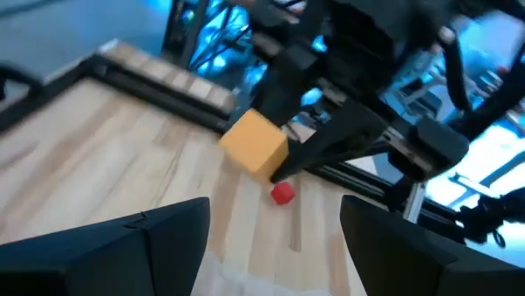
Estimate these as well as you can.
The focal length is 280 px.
Camera-relative depth: does the orange-yellow block @ (255, 144) move closer or farther to get to the red cube @ (283, 191)? -> Farther.
To withdraw sideways from the red cube @ (283, 191), should the gripper move to the left or to the right? -> Left.
